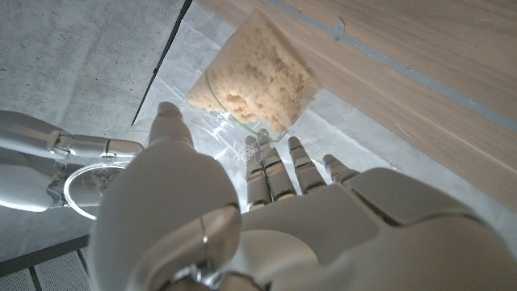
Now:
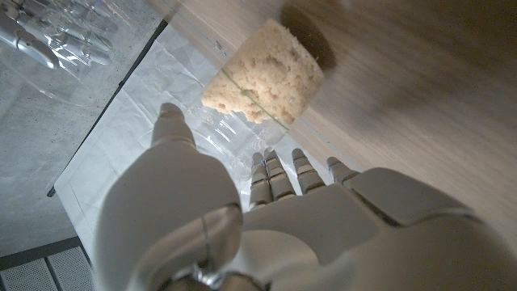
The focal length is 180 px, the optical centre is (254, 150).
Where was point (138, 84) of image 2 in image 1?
[170, 68]
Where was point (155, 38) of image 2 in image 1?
[181, 18]
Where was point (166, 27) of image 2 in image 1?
[190, 4]
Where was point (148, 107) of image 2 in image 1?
[182, 88]
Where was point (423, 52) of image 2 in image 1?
out of view
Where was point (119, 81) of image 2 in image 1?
[153, 69]
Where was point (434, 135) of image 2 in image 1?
out of view
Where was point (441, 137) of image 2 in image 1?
out of view
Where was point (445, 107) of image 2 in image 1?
out of view
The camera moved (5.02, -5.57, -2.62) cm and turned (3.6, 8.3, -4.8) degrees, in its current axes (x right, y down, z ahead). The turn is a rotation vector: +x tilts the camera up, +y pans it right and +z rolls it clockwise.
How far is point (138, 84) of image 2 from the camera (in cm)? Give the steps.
Match in image 1: (170, 68)
Lens distortion: small, but non-square pixels can throw off triangulation
Depth ~ 79.1 cm
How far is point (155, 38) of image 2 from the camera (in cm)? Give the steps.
Match in image 1: (181, 18)
Lens distortion: small, but non-square pixels can throw off triangulation
Depth ~ 80.6 cm
